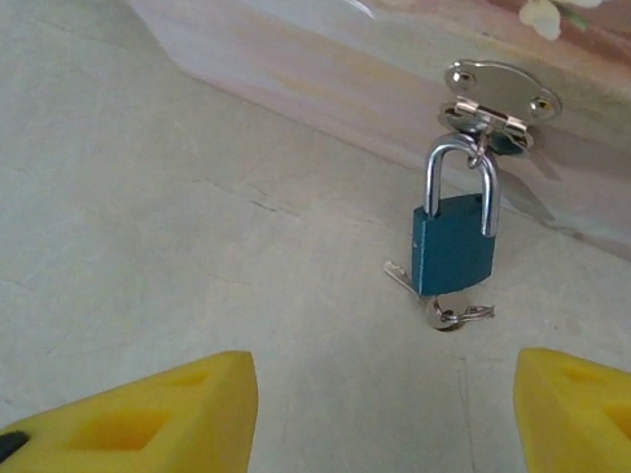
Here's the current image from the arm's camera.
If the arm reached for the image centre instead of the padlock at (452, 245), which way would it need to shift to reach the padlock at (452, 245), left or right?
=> Right
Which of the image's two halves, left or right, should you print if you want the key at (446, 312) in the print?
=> Right
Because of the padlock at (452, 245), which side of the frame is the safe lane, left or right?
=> Left
